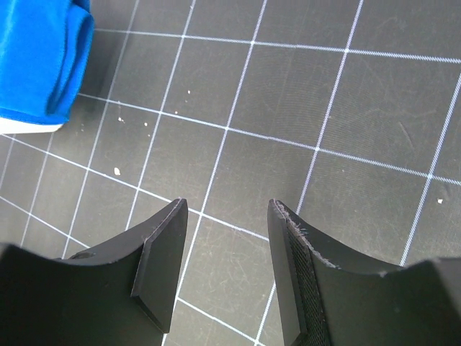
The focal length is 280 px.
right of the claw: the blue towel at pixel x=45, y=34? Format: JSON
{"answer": false}
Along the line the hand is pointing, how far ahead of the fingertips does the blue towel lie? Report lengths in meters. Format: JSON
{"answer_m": 0.280}
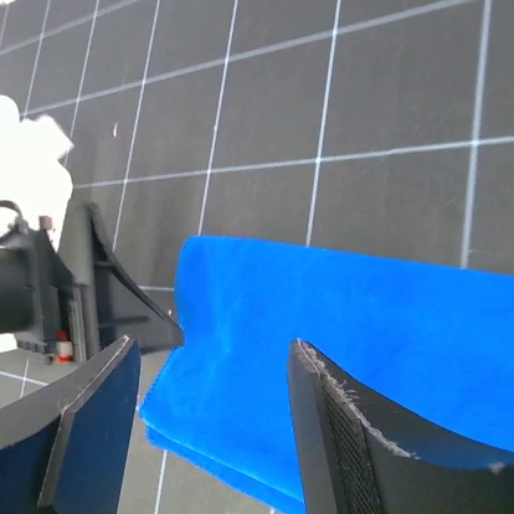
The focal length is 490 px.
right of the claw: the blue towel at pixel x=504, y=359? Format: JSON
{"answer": true}
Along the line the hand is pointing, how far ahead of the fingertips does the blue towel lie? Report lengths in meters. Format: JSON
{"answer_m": 0.066}
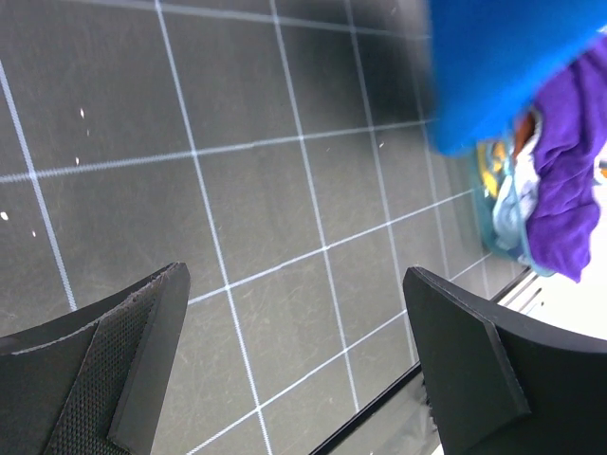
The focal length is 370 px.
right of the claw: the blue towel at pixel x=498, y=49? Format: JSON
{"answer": true}
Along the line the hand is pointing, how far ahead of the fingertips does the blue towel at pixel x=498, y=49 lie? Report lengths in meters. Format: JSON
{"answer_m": 0.213}
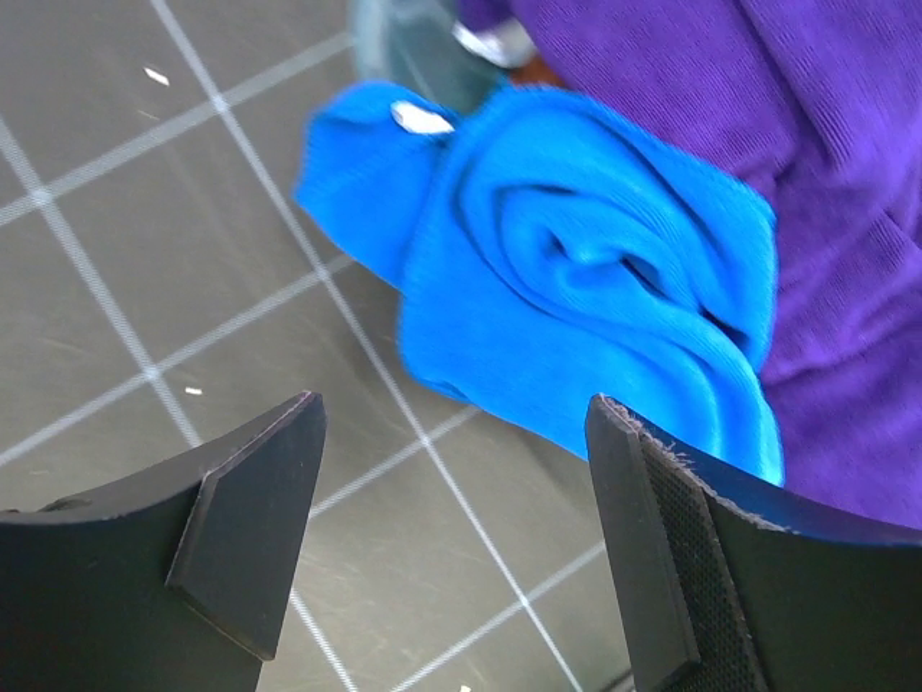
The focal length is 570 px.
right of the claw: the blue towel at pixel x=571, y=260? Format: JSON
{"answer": true}
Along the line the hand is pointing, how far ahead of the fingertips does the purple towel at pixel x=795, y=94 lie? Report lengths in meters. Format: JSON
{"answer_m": 0.132}
